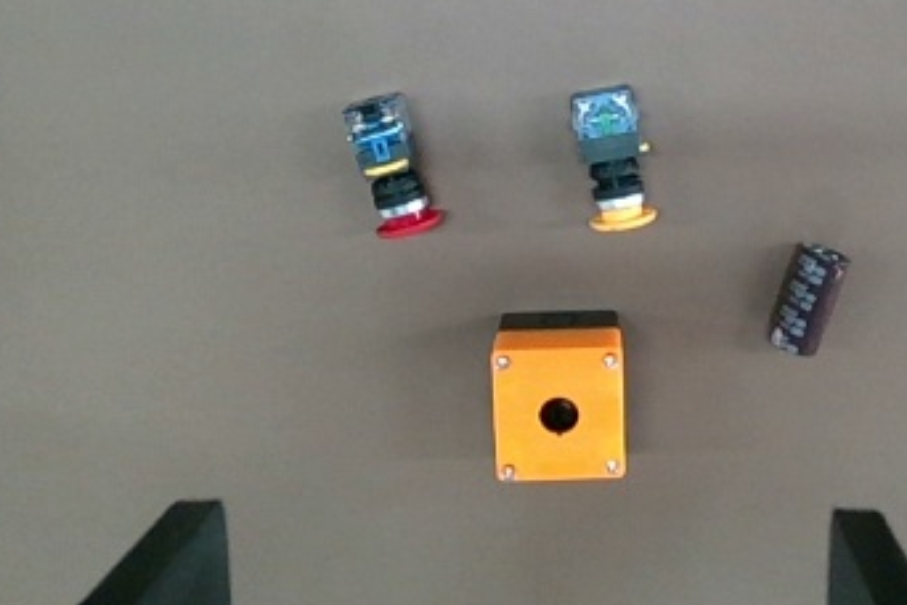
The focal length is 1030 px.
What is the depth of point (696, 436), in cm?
63.6
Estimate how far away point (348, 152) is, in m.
0.595
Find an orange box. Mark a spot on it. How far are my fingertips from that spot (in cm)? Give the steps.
Where the fingertips would meet: at (538, 534), depth ≈ 16.4 cm
Orange box: at (555, 356), depth ≈ 56.1 cm
Forward = object depth − fingertip depth = 56.1 − 16.4 = 39.7 cm
Right of the fingertips ≈ -1.7 cm
Down from the fingertips ≈ 4.7 cm
Distance = √(forward² + right² + down²) = √(39.7² + (-1.7)² + 4.7²) = 40.0 cm
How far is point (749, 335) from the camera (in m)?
0.623
